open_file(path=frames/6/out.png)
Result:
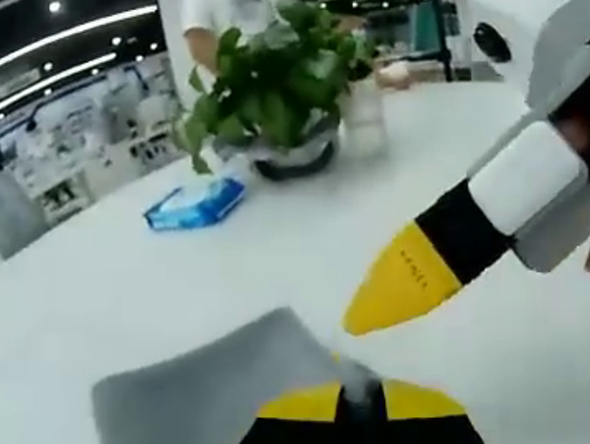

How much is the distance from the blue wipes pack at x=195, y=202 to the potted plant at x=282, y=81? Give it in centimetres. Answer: 23.7 centimetres
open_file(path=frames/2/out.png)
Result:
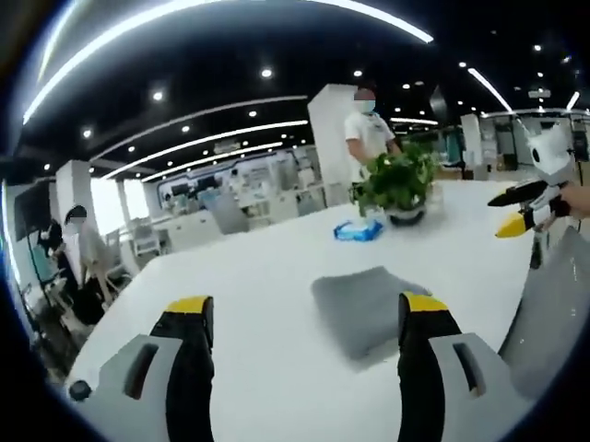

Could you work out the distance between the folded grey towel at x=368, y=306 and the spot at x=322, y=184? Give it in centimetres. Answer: 316.4 centimetres
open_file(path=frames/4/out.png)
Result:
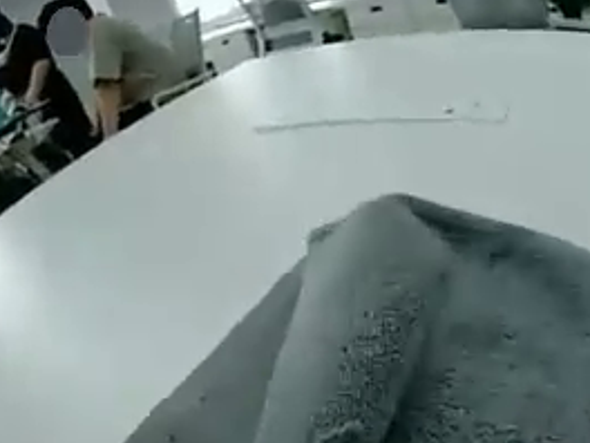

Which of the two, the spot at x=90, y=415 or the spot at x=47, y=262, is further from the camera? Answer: the spot at x=47, y=262
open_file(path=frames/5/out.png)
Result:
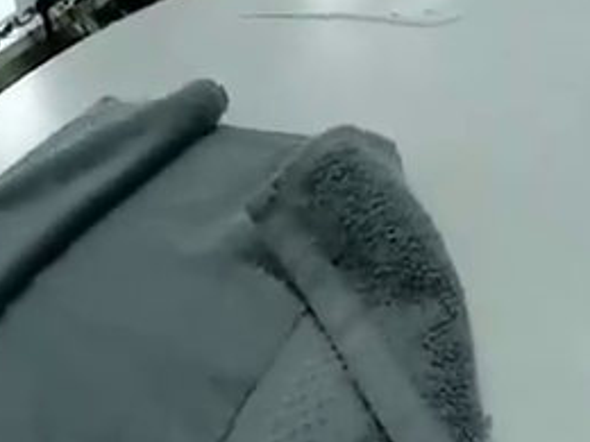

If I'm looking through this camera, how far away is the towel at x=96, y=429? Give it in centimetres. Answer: 14.4 centimetres
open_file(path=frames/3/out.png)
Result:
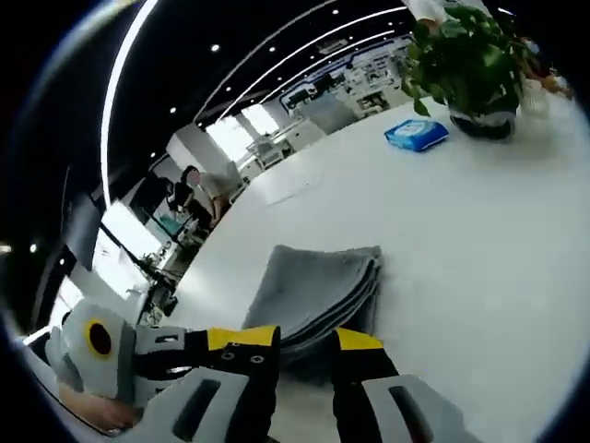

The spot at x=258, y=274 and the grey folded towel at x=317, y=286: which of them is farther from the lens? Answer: the spot at x=258, y=274
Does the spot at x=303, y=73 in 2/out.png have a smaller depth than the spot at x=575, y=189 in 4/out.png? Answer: no
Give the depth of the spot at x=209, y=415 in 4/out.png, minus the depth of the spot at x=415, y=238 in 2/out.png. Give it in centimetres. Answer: -39.1 centimetres
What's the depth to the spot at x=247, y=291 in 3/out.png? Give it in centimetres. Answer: 38.0 centimetres
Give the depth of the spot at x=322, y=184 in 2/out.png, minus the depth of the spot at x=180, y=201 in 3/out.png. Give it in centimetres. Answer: 116.7 centimetres
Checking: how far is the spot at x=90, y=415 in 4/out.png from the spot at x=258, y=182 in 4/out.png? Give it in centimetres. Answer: 26.2 centimetres
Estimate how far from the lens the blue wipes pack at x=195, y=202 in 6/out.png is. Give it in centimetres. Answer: 56.2 centimetres
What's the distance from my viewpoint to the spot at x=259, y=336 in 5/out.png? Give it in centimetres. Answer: 16.0 centimetres
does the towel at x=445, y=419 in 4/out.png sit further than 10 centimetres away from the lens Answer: yes
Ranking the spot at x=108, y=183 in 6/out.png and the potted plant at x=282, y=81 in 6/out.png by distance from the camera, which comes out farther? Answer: the spot at x=108, y=183 in 6/out.png
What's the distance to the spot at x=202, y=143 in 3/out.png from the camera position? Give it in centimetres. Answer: 367.9 centimetres
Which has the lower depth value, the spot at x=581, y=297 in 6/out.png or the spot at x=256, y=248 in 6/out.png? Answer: the spot at x=581, y=297 in 6/out.png
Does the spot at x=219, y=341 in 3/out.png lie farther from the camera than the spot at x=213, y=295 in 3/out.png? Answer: no
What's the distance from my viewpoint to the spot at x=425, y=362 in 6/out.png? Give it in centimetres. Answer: 21.8 centimetres
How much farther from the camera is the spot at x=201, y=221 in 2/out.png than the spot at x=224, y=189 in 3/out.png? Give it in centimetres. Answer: 40.1 centimetres
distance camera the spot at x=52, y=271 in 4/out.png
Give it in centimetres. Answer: 40.5 centimetres
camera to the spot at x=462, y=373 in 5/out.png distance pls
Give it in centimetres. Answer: 12.4 centimetres
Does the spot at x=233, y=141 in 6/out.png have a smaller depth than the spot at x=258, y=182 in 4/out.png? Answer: no
